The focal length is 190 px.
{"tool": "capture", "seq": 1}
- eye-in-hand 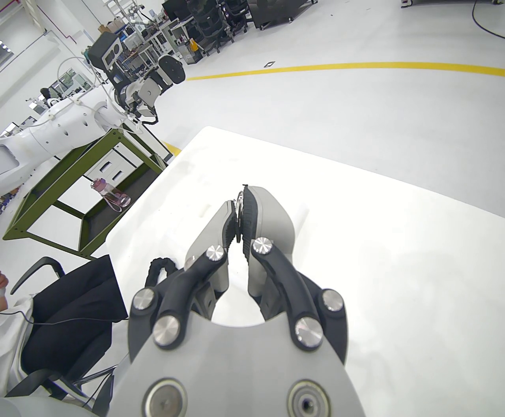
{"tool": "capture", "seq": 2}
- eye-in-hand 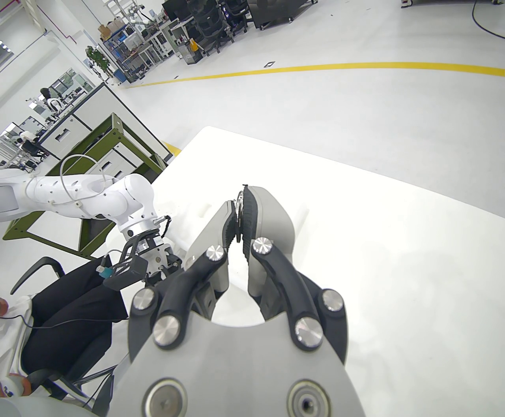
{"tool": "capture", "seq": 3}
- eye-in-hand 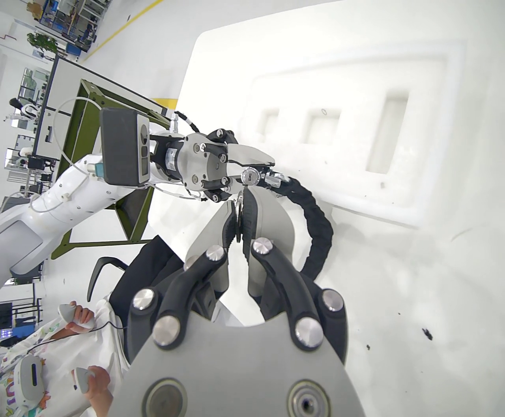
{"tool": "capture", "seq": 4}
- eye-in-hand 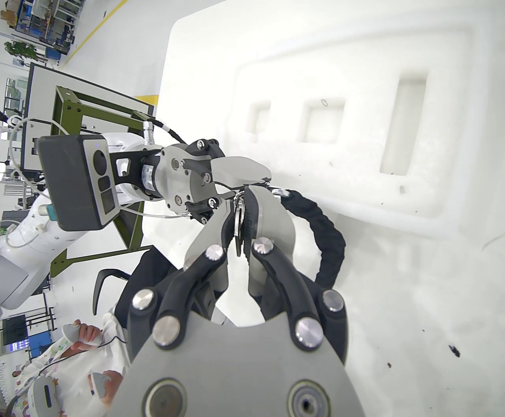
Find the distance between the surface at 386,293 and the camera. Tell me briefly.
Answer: About 0.208 m.
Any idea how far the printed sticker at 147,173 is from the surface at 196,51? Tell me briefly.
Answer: I get 0.331 m.
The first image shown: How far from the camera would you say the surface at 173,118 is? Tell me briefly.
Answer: Maybe 2.519 m.
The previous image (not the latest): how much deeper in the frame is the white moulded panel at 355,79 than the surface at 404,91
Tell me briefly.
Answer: The white moulded panel at 355,79 sits 0.033 m further back.
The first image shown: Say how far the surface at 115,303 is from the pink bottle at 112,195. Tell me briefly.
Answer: I get 0.652 m.
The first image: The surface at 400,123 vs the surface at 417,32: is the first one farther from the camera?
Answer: no
